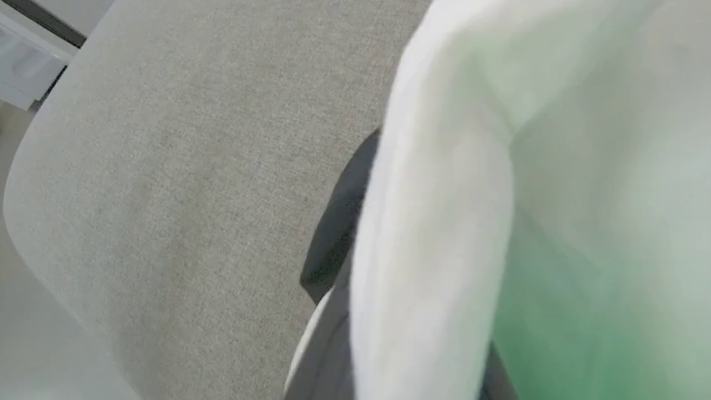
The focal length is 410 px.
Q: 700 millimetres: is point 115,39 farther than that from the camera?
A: no
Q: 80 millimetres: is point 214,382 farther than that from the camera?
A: yes
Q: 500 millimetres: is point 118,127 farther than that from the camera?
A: no
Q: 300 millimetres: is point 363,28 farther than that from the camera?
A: no
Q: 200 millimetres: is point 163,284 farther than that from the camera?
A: yes
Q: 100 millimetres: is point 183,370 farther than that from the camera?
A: yes
